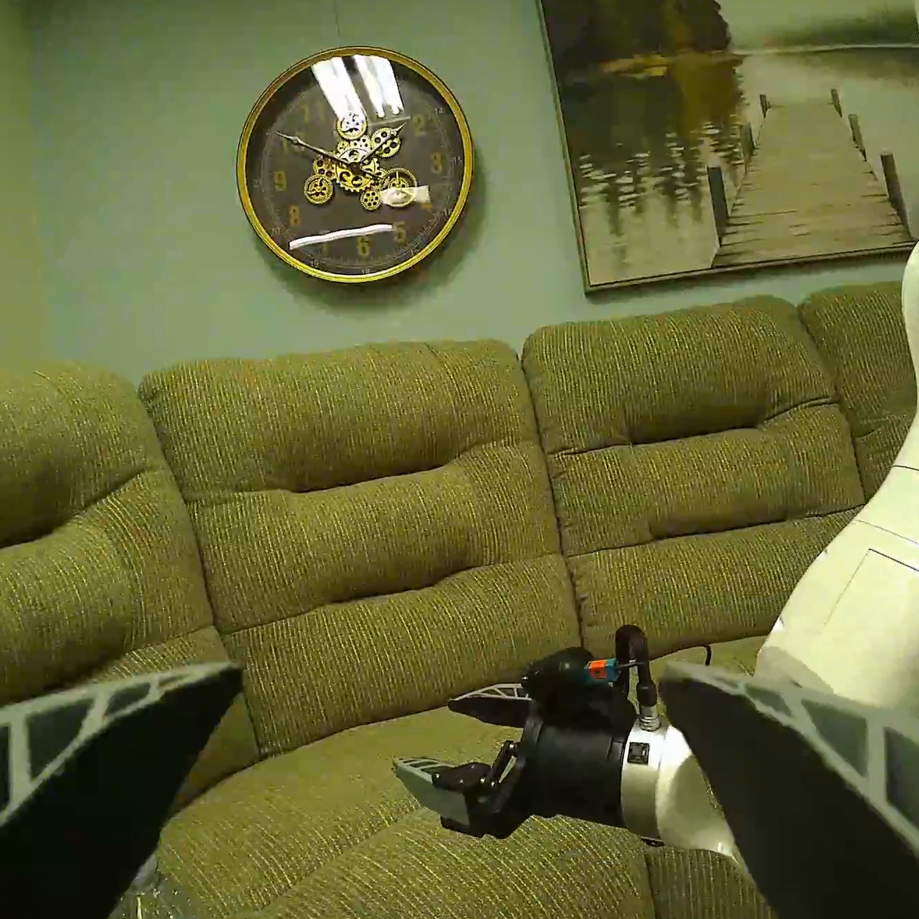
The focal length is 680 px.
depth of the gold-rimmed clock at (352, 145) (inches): 64.9
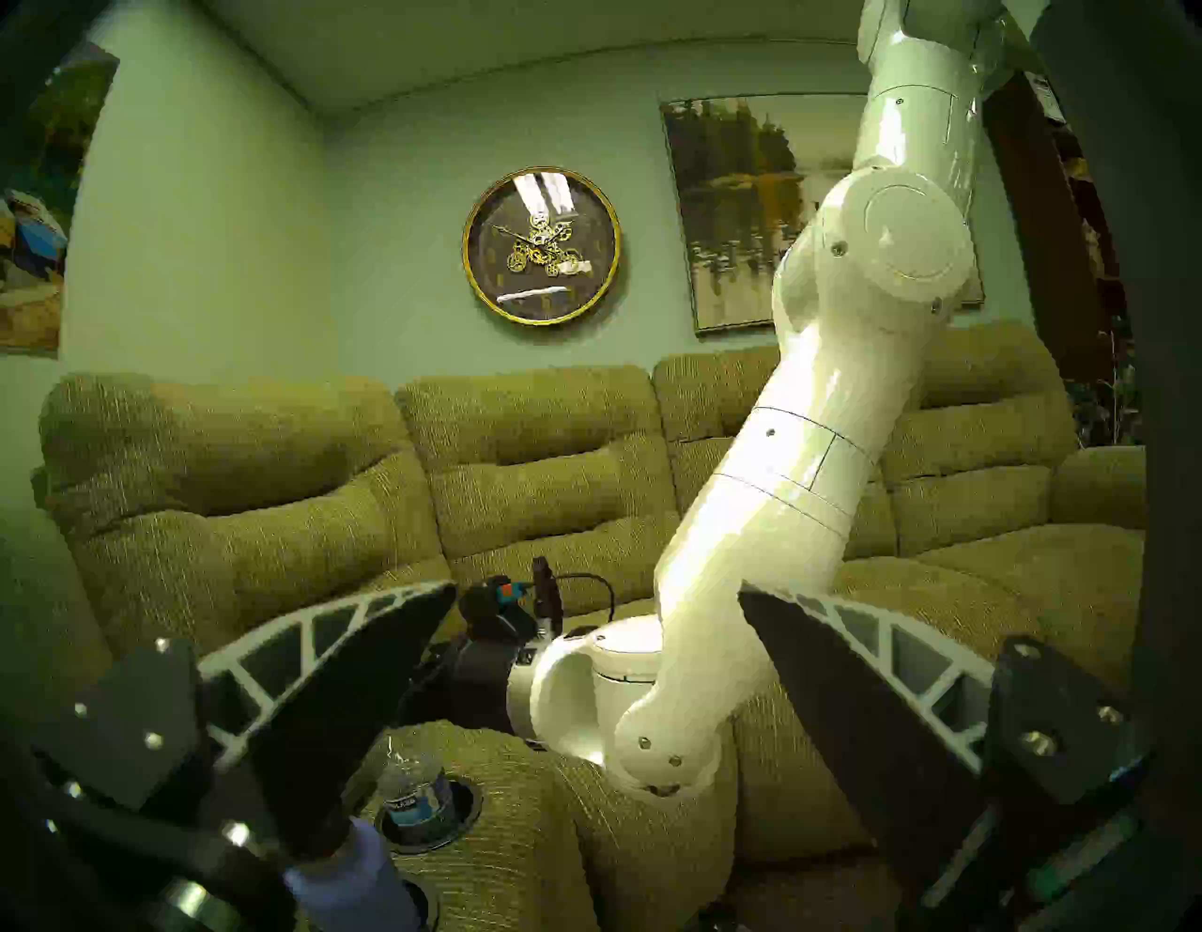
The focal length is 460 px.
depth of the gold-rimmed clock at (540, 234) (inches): 65.2
